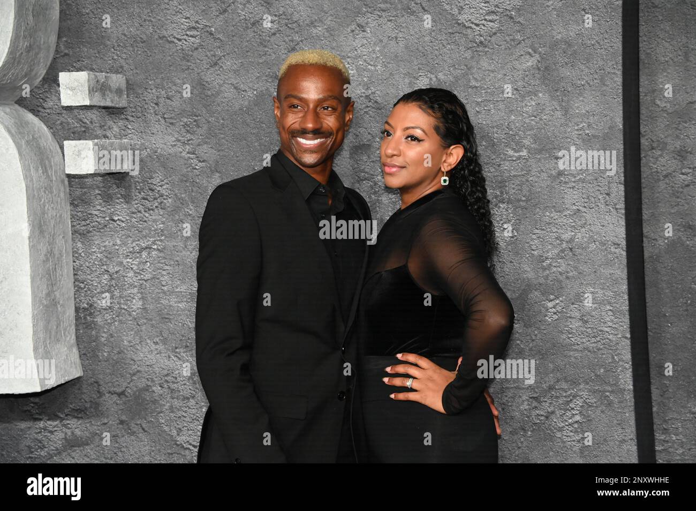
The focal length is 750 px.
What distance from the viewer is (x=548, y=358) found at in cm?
313

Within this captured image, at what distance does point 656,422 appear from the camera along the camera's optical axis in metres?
3.17

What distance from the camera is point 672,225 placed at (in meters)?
3.14

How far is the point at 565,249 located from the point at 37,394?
7.22 feet

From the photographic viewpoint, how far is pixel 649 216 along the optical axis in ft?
10.3

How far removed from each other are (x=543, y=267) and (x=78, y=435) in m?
2.10

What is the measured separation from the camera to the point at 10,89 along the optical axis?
2.92 meters

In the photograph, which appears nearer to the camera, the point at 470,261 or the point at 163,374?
the point at 470,261

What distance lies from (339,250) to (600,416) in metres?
1.37

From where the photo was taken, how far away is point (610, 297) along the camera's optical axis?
3104 mm

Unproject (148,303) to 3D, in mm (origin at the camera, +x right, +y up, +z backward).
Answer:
(-843, -203, -3178)

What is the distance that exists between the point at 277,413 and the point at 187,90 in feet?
4.59

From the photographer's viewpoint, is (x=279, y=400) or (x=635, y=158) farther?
(x=635, y=158)

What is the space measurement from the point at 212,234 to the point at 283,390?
59cm

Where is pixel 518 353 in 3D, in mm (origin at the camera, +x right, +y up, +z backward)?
(712, -410, -3139)

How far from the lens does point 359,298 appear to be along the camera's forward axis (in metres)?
2.61

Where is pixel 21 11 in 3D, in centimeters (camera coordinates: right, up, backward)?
(-121, 90, -278)

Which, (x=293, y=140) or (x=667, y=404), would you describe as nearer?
(x=293, y=140)

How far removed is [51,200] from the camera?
117 inches

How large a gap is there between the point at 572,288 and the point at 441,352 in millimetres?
838

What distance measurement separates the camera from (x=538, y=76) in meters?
3.05
